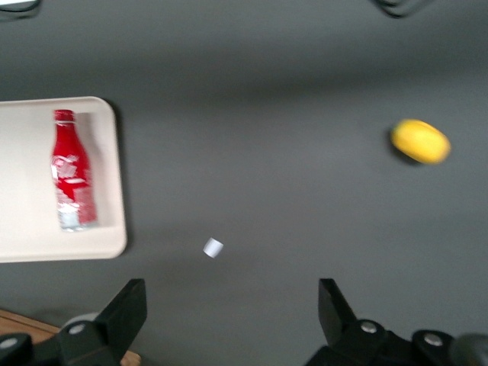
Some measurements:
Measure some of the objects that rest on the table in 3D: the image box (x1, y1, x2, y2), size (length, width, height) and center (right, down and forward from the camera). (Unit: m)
- yellow lemon: [391, 119, 451, 164], [0.087, 0.054, 0.042], [0.275, -0.064, 0.459] m

